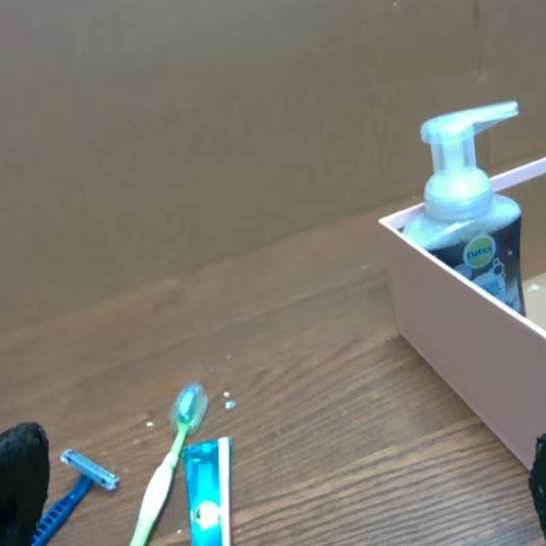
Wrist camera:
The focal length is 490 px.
1. How far forward must the end effector still travel before its fingertips draw even with the green plastic toothbrush (cm)?
22.2
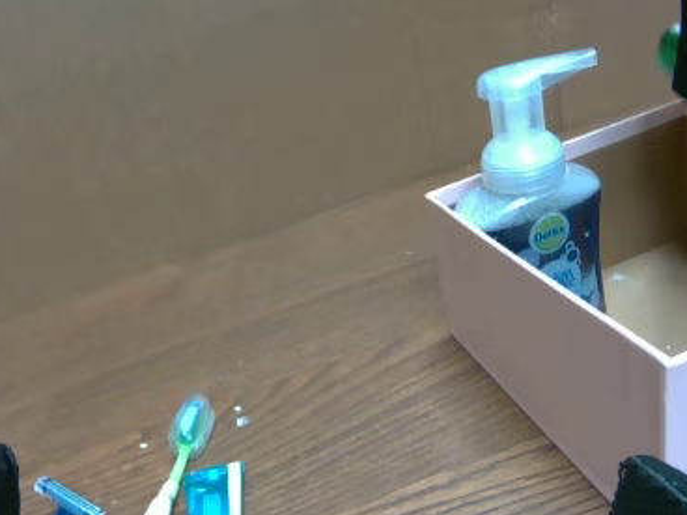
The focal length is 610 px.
2. How far forward must the end effector still travel before its fingertips draw even with the green plastic toothbrush (cm)?
22.1
